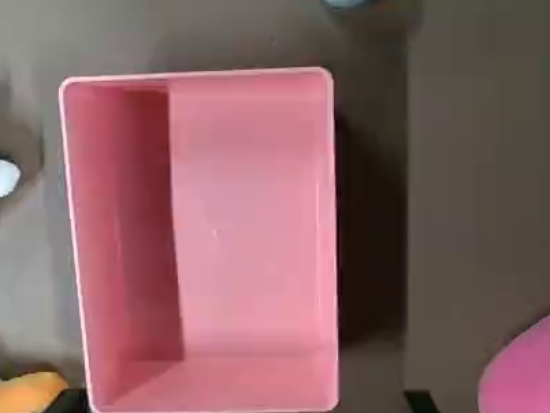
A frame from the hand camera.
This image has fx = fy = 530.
### Tell me if the spot at [367, 270] is farther away than the spot at [331, 391].
Yes

### camera to the spot at [18, 21] distance pls
556mm

### Is the spot at [26, 112] nearer the camera than the spot at [80, 141] is?
No

### Work out how far the spot at [34, 317] is from the camera's viewpoint.
605mm

### Guess how far the spot at [56, 100] is from the lens.
567mm

### What distance separates the spot at [18, 21] from the spot at [34, 317]?
327mm

### For the log: distance between the spot at [26, 112] and the spot at [80, 141]?
121mm

